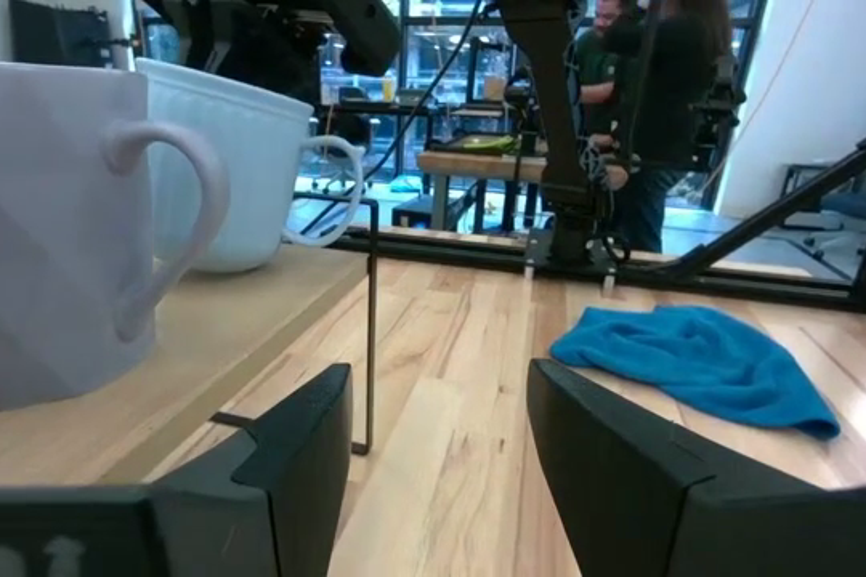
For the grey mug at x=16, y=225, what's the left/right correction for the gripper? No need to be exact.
Left by 11 centimeters.
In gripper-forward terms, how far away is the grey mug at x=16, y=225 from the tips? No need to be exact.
4 centimeters.
